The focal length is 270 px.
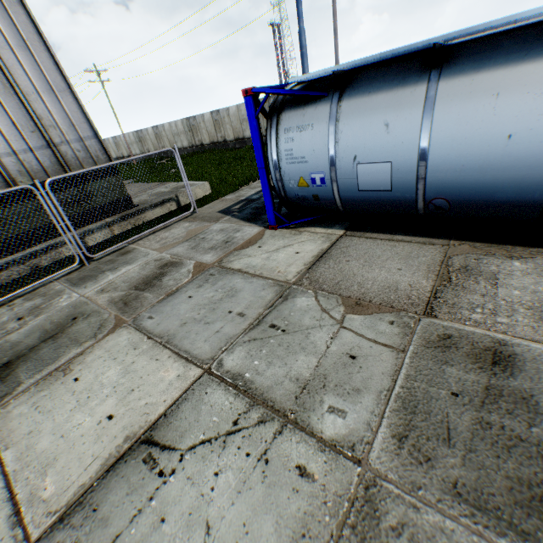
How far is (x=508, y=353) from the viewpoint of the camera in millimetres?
2795

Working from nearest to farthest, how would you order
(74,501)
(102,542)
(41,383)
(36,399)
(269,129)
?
(102,542) → (74,501) → (36,399) → (41,383) → (269,129)

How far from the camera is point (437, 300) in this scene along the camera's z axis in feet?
11.9

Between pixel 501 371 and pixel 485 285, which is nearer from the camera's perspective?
pixel 501 371

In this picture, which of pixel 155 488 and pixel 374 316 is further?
pixel 374 316

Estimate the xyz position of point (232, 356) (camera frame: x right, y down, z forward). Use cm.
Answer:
(-49, 109, 346)

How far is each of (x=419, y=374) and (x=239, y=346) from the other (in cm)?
210

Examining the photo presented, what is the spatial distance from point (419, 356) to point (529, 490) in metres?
1.24

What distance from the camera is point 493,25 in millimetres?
3244

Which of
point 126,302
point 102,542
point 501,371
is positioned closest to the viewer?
point 102,542

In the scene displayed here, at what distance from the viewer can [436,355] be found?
2.93 metres

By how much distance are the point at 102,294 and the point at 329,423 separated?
5.12 meters

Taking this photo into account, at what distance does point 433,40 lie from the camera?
3.61m

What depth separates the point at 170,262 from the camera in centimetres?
632

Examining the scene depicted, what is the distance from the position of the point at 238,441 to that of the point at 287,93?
18.4ft

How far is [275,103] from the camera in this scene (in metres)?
5.61

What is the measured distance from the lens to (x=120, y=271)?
253 inches

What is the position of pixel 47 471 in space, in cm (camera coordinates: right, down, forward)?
(-217, 194, 263)

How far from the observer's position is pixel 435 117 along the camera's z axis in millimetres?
3939

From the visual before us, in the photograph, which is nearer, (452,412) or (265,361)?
(452,412)

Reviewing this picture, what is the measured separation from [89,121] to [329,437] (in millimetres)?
11120

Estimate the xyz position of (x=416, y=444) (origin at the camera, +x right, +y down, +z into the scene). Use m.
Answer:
(1.20, 1.43, 2.25)

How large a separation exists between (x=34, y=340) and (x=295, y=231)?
543 cm
